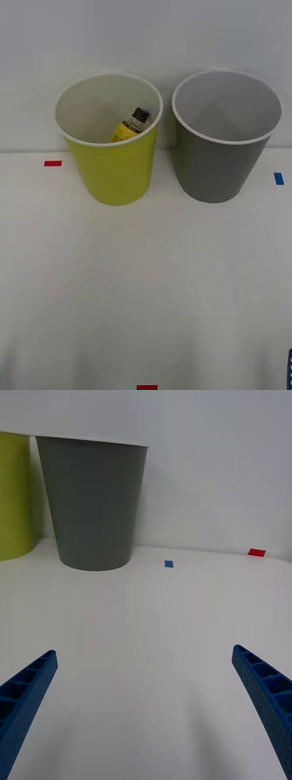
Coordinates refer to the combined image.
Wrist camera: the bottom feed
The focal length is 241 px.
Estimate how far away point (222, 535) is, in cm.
60.4
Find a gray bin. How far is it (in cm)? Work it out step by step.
Location: (94, 503)
Edge pixels: (79, 569), (91, 440)
Size in pixels = sqrt((91 - 79)^2 + (569 - 440)^2) = 130 px
Physical size: about 23.2 cm
Distance = focal length * physical size / size in pixels = 241 * 23.2 / 130 = 43.0 cm
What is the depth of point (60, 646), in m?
0.296
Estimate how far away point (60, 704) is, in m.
0.228
